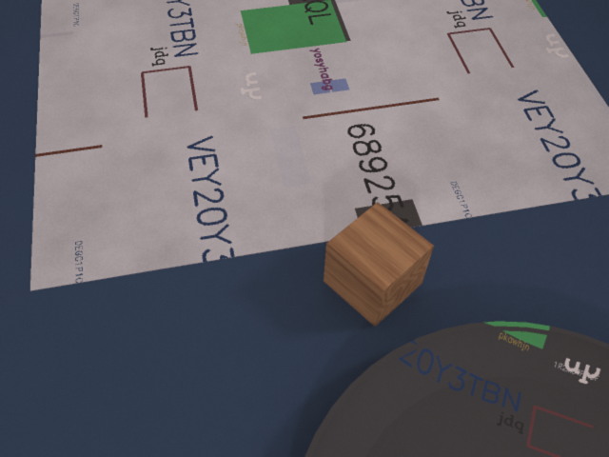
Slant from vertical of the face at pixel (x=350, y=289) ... 0 degrees
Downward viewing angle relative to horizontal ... 54 degrees
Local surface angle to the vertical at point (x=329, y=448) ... 54 degrees
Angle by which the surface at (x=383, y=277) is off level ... 0 degrees
